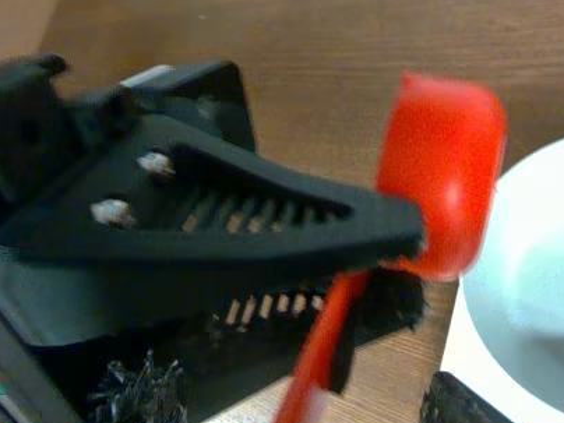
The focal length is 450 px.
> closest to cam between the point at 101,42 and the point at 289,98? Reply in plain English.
Checking the point at 101,42 against the point at 289,98, the one with less depth is the point at 289,98.
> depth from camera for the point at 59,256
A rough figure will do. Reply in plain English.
The estimated depth of the point at 59,256 from the camera is 8 centimeters.
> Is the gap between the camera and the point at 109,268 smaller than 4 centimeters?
No.
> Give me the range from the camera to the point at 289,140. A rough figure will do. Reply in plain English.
The point at 289,140 lies at roughly 40 centimeters from the camera.
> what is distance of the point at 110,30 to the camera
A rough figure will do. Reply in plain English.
Seen from the camera, the point at 110,30 lies at a depth of 64 centimeters.
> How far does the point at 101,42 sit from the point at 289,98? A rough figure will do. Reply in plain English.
The distance separating the point at 289,98 and the point at 101,42 is roughly 38 centimeters.
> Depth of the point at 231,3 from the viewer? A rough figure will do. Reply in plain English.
In camera coordinates, the point at 231,3 has a depth of 50 centimeters.
